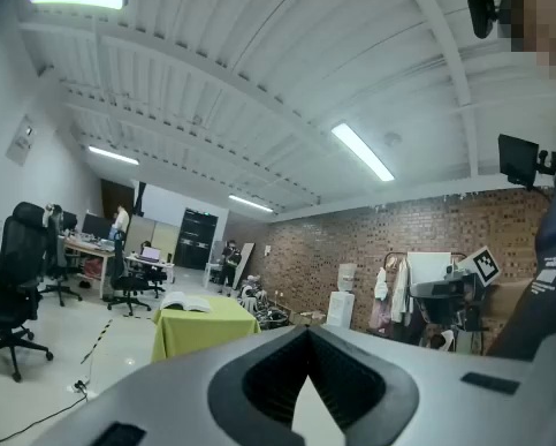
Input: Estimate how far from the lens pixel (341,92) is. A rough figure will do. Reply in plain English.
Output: The camera is separated from pixel (341,92) by 59 in.
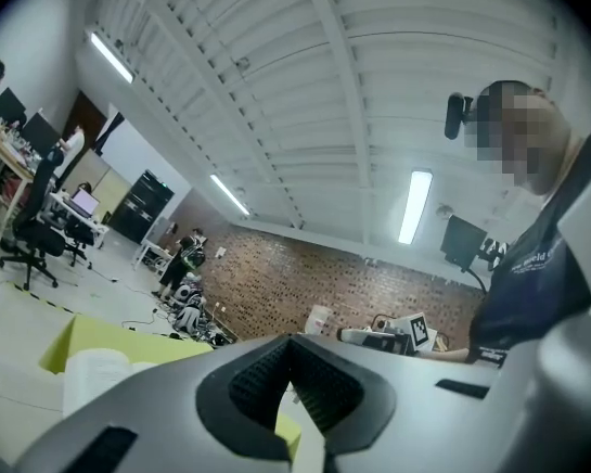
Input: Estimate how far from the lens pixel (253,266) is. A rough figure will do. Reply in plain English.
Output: The camera is separated from pixel (253,266) by 137 in.
